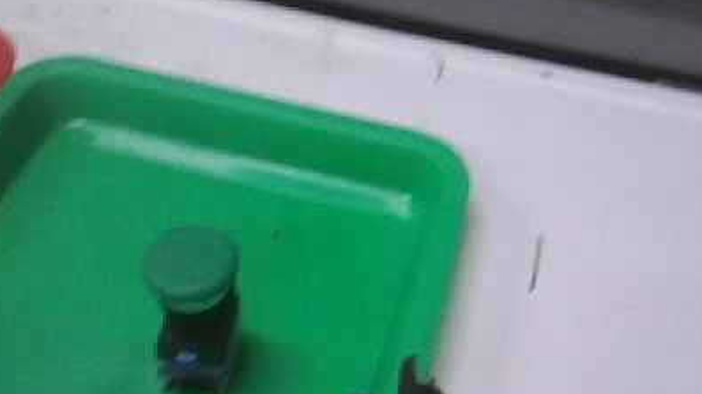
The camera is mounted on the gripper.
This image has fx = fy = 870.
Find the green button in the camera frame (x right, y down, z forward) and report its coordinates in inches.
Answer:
(-2.9, 0.6, 13.5)
